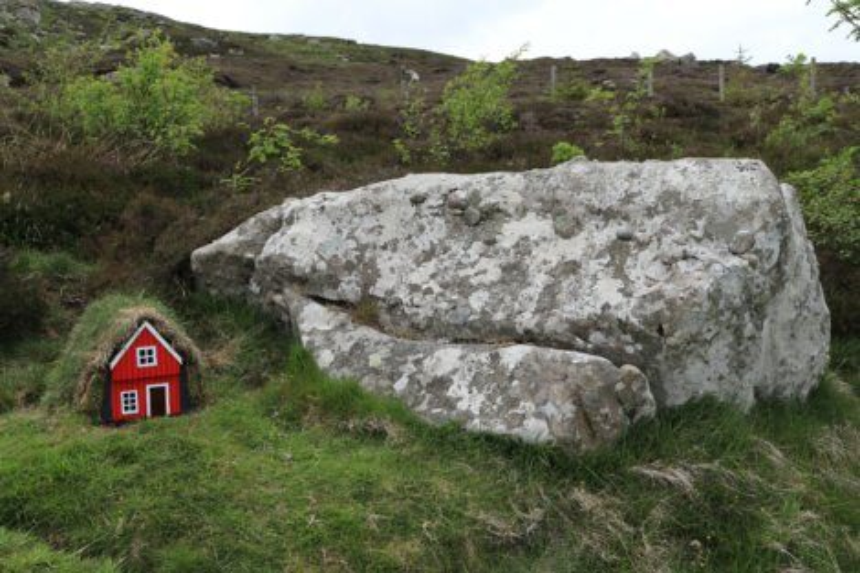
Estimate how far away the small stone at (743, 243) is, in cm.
614.8
